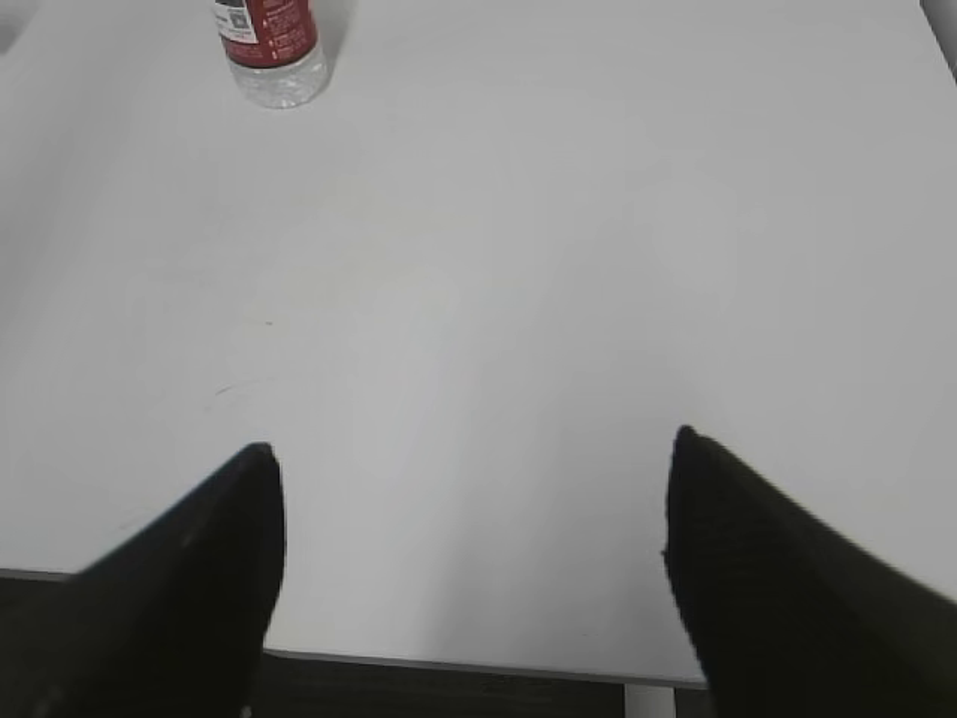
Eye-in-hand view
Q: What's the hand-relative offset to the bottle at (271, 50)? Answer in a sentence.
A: The arm brings its fingertips to the bottle at (271, 50) by translating the gripper 12.0 centimetres to the left, 4.2 centimetres up and 40.1 centimetres forward.
